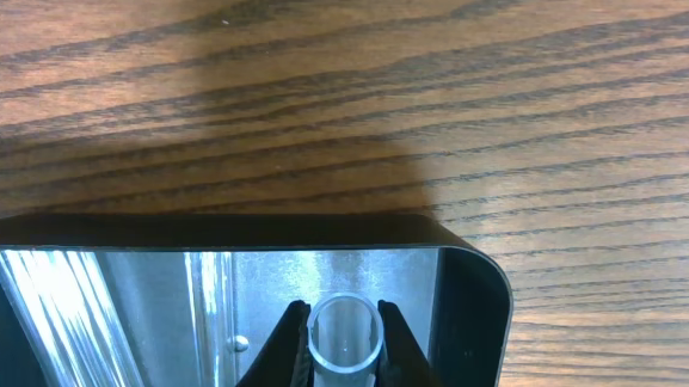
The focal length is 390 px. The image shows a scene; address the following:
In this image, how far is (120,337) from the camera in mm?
158

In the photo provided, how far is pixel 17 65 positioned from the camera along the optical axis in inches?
5.07

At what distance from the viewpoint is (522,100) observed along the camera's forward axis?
0.143 m

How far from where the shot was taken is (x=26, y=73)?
13.0 centimetres

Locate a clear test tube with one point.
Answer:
[345, 301]

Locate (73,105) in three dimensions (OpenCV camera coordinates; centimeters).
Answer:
(-9.2, -3.0, 13.2)

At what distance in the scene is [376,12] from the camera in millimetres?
129

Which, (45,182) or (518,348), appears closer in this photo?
(45,182)

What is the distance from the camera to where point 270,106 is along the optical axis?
134 millimetres

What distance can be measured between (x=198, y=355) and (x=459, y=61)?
0.155 meters

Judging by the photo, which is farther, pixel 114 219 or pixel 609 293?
pixel 609 293

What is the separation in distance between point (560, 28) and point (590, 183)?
0.061 metres

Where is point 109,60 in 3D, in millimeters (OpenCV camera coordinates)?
(-77, -44, 128)

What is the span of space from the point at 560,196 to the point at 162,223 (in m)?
0.151

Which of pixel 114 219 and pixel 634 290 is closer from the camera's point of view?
pixel 114 219

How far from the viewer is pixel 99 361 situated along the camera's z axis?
0.160m

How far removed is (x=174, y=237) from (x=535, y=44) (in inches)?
5.35

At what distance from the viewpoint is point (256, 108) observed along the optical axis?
0.439ft
